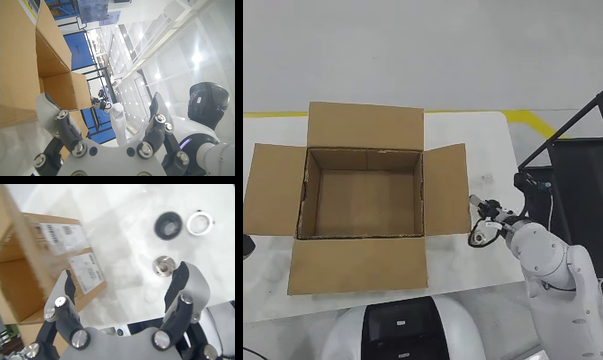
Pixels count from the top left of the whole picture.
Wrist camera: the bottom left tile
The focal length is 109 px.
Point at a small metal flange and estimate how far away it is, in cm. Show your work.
Location: (164, 266)
Opposite edges: (153, 266), (175, 266)
Span in the image = 175 - 153 = 22 px
Actual span: about 5.8 cm
Distance from the camera = focal length * actual span / span in the image = 109 * 5.8 / 22 = 28.7 cm
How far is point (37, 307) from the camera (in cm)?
41.6
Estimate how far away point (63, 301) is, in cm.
7.7
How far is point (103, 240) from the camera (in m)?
0.335
